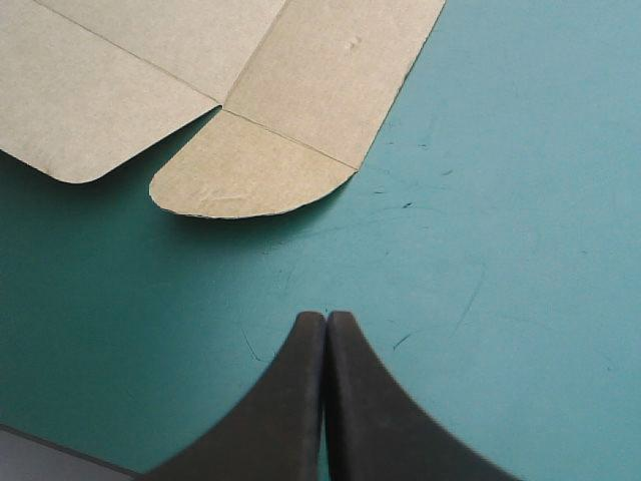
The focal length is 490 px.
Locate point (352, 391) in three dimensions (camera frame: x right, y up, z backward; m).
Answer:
(0.006, -0.029, -0.084)

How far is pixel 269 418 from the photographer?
0.244 ft

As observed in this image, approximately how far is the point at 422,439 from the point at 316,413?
1.8cm

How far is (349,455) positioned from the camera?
2.57 inches

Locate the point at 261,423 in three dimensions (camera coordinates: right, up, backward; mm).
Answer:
(-8, -30, -73)

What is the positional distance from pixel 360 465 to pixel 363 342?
0.129 feet

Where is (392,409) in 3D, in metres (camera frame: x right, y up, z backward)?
(0.011, -0.030, -0.078)

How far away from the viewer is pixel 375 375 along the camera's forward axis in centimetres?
9.0

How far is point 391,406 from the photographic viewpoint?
8.0 cm

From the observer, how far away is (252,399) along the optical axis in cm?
8.2

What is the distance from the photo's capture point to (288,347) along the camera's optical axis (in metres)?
0.10

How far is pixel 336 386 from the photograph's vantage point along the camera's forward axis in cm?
9.0

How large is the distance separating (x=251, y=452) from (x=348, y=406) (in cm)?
2.0

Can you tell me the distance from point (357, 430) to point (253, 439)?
15 millimetres

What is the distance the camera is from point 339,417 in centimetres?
8.1

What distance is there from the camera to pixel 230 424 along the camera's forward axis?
0.07 metres
